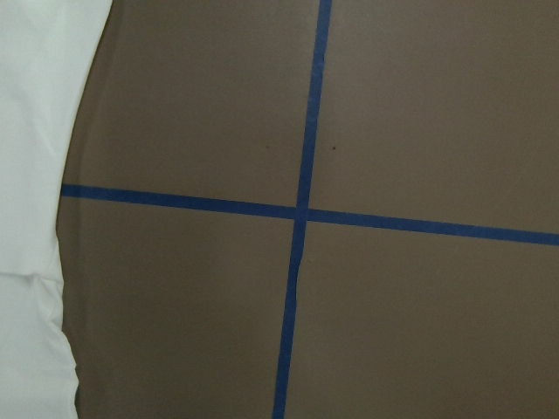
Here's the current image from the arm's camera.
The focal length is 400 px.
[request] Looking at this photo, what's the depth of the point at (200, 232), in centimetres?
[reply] 32.4 cm
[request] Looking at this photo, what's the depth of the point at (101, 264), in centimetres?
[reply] 31.8 cm
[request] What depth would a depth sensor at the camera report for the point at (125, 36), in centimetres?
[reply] 32.1 cm
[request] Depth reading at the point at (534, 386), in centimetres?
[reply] 34.2 cm
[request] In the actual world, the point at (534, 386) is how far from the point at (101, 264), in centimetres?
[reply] 37.4 cm
